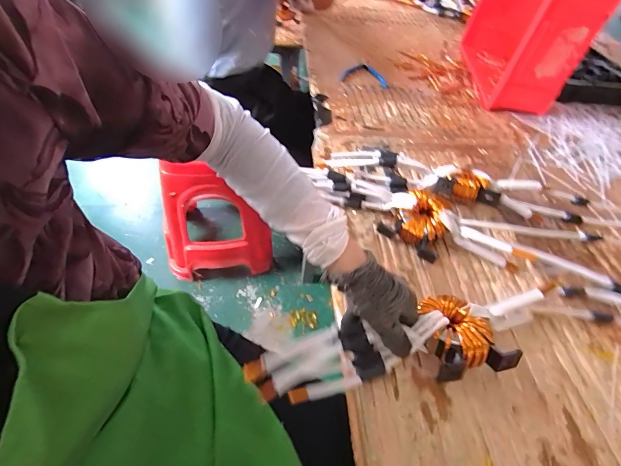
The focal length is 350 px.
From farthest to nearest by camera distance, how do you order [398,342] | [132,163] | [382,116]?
[132,163], [382,116], [398,342]

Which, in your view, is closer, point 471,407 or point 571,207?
point 471,407

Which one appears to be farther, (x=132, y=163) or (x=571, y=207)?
(x=132, y=163)

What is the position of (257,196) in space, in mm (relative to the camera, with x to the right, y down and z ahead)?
(-59, -41, 390)

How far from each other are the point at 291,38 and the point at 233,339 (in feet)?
3.362

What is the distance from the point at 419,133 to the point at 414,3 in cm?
85.8

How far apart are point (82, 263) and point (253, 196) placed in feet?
0.591

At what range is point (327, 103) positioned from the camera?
77.4 cm

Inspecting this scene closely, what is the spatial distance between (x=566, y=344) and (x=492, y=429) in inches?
6.88

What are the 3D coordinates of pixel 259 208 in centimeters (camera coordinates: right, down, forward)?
(-5.8, -2.9, 39.9)

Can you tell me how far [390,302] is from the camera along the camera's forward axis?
365mm

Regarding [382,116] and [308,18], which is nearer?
[382,116]

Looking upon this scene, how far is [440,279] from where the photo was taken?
0.508 meters

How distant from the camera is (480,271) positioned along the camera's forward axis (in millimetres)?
520

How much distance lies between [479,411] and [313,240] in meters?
0.271

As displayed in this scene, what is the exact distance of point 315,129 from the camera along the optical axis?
72.3cm

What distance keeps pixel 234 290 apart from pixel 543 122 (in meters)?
1.056

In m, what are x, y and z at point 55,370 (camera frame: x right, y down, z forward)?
(-0.163, 0.088, 0.228)

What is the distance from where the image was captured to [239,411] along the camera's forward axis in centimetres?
42.2

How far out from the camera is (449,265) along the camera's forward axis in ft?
1.717

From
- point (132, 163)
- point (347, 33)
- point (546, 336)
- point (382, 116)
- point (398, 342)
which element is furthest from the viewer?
point (132, 163)

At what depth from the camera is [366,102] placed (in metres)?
0.815

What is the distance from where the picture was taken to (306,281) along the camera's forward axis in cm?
132.5
